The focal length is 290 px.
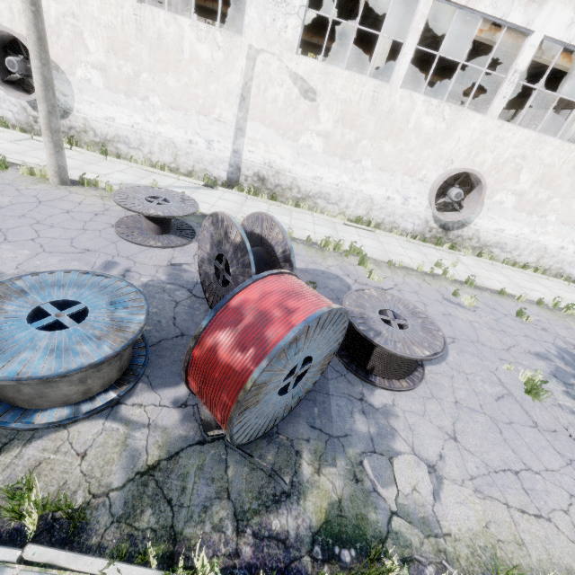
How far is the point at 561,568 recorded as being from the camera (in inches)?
139

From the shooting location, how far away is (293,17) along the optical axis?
10.0 meters

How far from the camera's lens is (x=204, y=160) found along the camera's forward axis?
12578 millimetres

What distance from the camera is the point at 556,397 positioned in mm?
6387

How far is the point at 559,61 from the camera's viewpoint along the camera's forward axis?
41.1 ft

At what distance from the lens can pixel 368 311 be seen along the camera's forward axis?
5.68m

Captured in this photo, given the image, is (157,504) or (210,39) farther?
(210,39)

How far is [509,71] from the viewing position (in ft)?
34.9

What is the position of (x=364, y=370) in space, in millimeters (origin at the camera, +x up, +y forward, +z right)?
(-1579, 5461, 1459)

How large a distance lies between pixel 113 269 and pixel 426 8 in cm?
1287

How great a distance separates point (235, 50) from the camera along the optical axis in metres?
10.6

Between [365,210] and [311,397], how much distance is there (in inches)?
423

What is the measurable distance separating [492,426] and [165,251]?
311 inches

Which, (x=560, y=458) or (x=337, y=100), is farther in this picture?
(x=337, y=100)

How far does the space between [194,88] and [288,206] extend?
5767mm

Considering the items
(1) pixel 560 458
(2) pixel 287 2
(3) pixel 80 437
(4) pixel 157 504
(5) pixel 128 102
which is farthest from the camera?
(5) pixel 128 102

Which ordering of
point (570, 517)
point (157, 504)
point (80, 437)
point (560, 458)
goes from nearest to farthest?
point (157, 504) → point (80, 437) → point (570, 517) → point (560, 458)

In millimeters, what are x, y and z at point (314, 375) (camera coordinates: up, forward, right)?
(-1311, 4258, 406)

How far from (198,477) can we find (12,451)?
6.57 feet

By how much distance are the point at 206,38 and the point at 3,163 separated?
25.8ft

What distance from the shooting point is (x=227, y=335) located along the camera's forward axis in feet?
9.79

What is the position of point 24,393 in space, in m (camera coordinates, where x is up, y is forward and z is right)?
(-1.21, 3.28, -3.00)

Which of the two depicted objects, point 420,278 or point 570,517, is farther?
point 420,278
